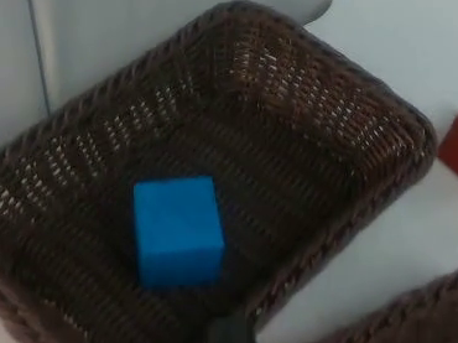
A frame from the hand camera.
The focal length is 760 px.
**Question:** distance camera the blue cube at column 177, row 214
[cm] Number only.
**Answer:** 45.4

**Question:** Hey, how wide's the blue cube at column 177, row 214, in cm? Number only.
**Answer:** 4.9

